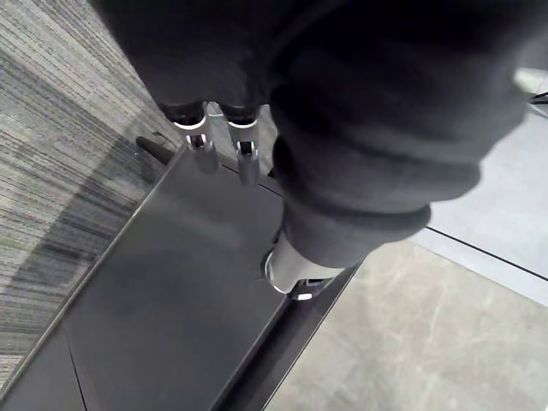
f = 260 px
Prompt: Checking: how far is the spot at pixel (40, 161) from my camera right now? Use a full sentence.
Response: The camera's distance to the spot at pixel (40, 161) comes out to 0.530 m.

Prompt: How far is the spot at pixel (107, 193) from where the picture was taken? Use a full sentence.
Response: The distance between the lens and the spot at pixel (107, 193) is 0.645 m.

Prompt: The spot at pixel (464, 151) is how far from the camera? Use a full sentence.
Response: In this image, the depth of the spot at pixel (464, 151) is roughly 0.061 m.

